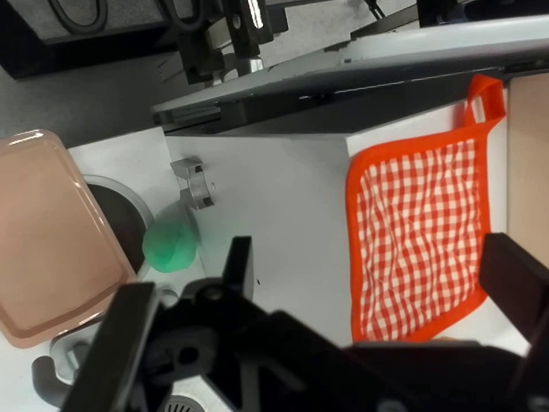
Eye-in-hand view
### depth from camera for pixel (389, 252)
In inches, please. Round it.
8

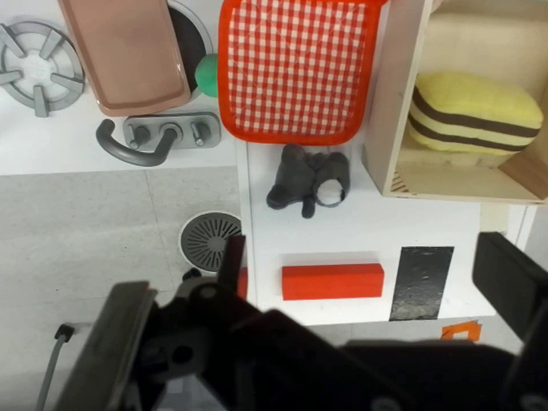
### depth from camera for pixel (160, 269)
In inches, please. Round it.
55

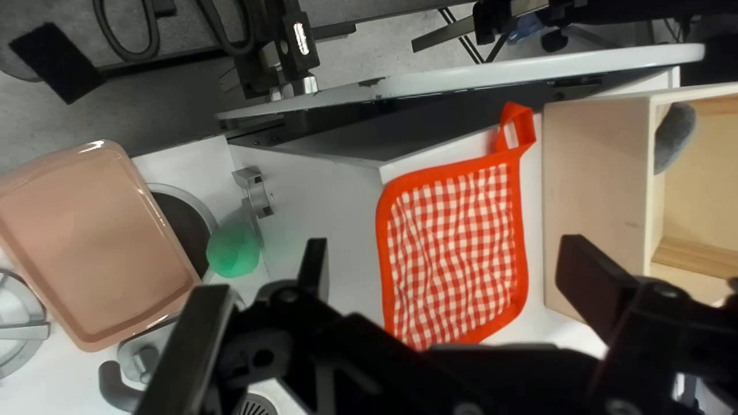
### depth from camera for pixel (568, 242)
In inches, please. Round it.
6

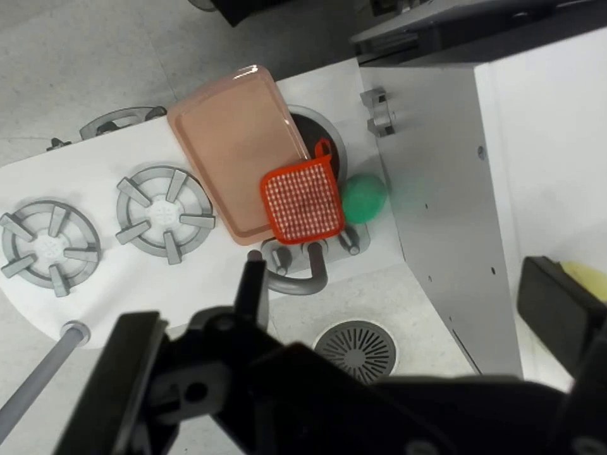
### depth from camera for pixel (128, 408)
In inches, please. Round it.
3

